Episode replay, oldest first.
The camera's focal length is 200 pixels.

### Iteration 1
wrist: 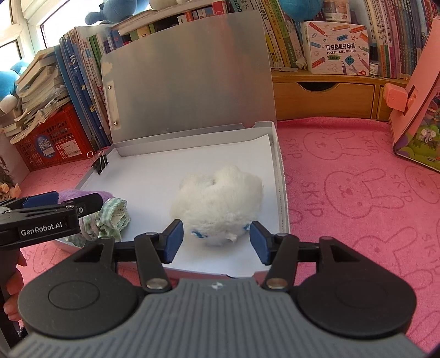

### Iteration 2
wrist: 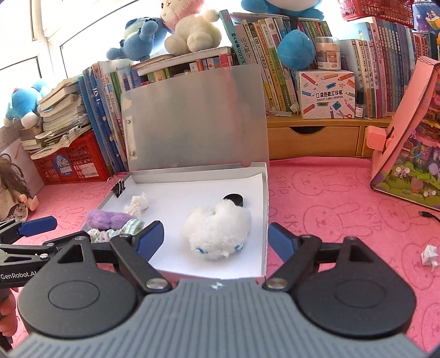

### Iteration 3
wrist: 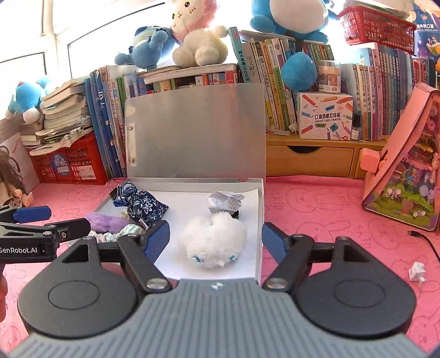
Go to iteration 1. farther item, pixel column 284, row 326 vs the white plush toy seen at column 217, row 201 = white plush toy seen at column 217, row 201
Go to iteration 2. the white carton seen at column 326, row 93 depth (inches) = 13.0
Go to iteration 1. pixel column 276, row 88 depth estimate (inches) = 12.3
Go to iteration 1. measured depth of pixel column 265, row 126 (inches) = 11.6
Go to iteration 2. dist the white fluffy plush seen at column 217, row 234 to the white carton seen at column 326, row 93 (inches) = 12.6
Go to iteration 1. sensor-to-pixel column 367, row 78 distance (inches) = 10.1
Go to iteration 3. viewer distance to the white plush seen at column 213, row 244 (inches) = 9.6
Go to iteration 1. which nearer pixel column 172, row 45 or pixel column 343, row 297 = pixel column 343, row 297
